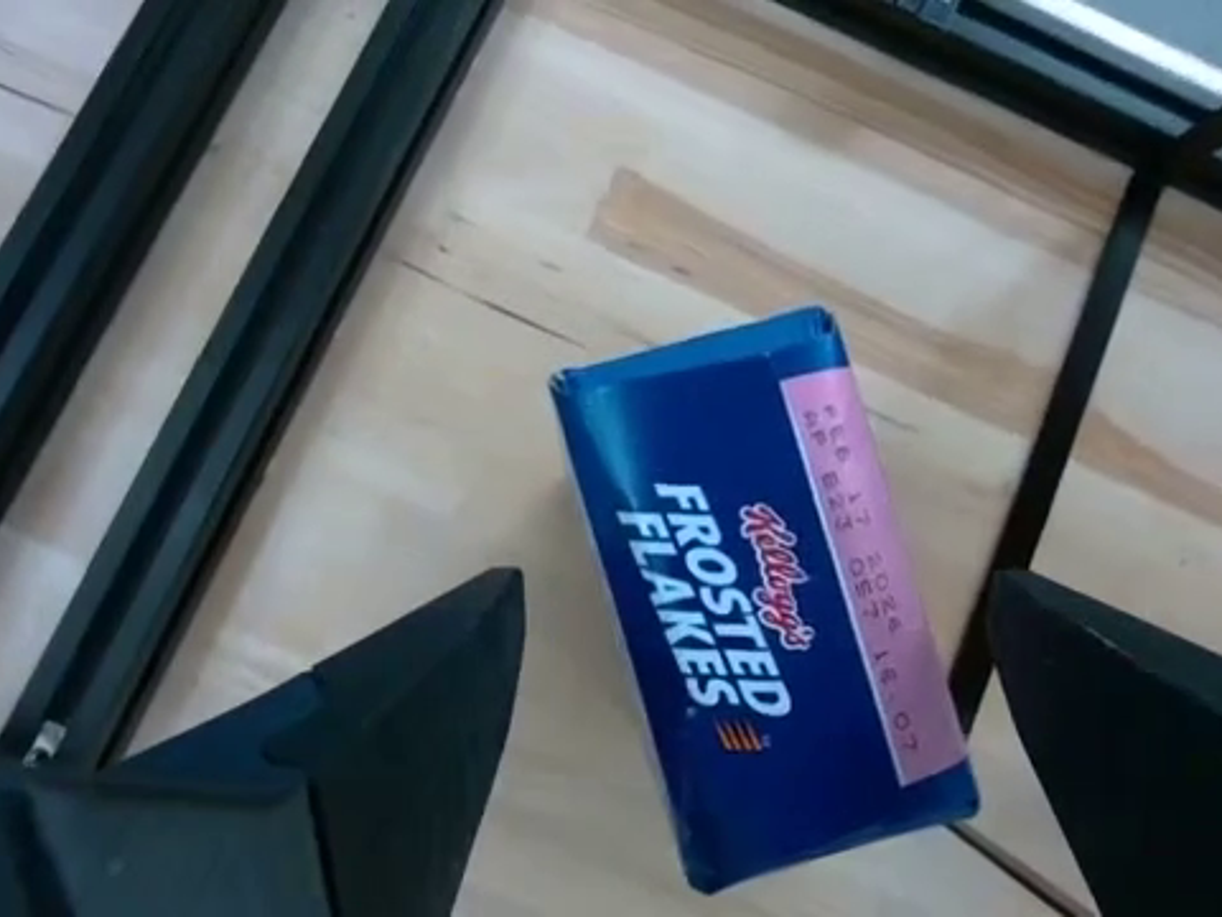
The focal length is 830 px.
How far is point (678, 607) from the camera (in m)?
0.10
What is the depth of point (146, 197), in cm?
21.0
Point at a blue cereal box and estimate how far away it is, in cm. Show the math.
Location: (803, 724)
Endpoints: (694, 340), (837, 850)
Apparent span = sqrt((837 - 694)^2 + (850 - 340)^2) = 530 px
Real span: about 6.7 cm
Distance from the camera = focal length * real span / apparent span = 830 * 6.7 / 530 = 10.5 cm
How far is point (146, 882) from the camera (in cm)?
4.3
